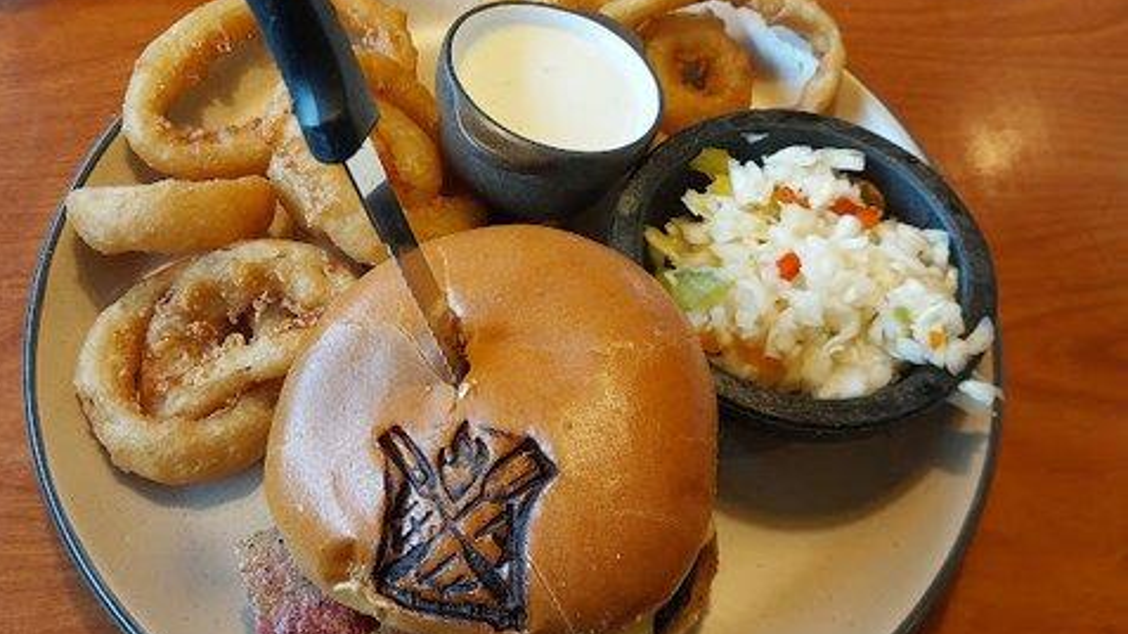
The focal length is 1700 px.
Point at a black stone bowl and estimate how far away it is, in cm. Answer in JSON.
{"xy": [904, 204], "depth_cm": 49.8}
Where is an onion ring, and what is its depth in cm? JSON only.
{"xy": [204, 53], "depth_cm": 53.1}
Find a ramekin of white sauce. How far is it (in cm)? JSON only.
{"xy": [542, 105], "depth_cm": 50.2}
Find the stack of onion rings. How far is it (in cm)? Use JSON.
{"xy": [202, 358], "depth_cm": 49.0}
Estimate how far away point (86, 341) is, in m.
0.480
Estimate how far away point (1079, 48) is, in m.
0.600
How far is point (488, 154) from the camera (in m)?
0.485
